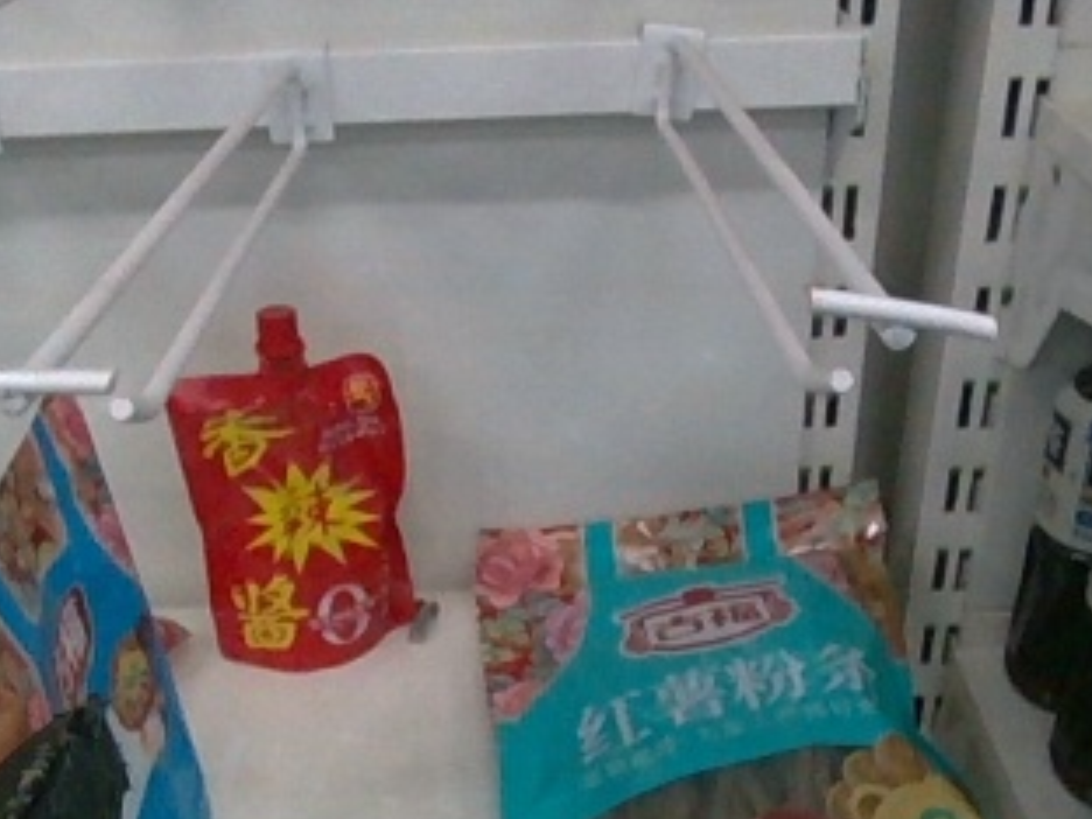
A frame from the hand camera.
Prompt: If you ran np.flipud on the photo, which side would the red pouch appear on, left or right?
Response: left

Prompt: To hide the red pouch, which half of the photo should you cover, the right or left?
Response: left

